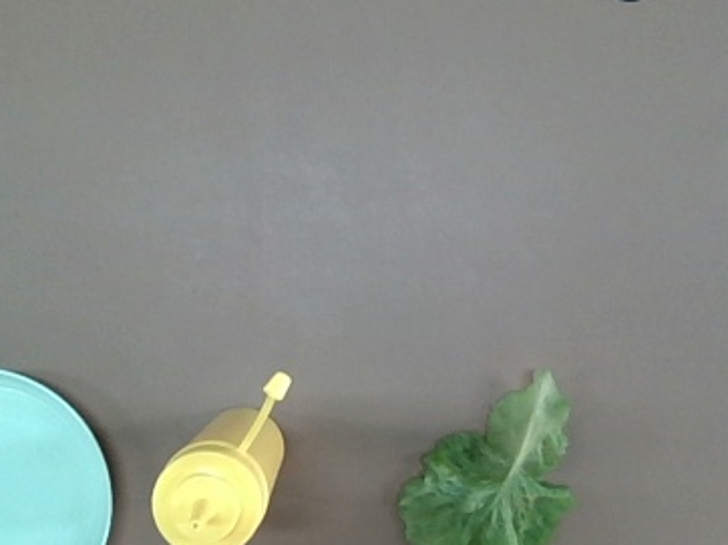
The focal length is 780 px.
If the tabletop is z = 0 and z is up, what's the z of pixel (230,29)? approx. 0.0 in
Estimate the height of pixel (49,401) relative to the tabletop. approx. 0.7 in
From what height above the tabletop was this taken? approx. 23.1 in
